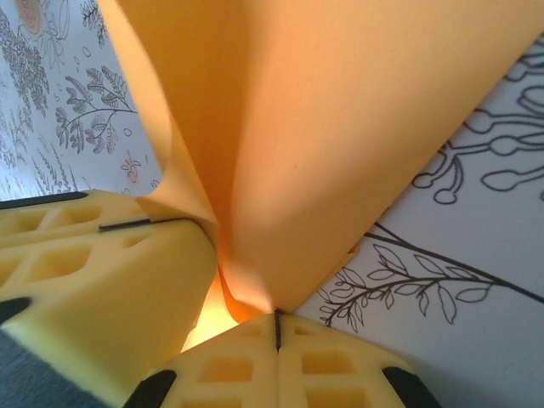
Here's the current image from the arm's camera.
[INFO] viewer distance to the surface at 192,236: 3.0 inches.
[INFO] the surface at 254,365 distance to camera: 2.6 inches.
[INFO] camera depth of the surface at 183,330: 2.9 inches.
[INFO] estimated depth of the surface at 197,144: 3.3 inches.
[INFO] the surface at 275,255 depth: 3.2 inches.
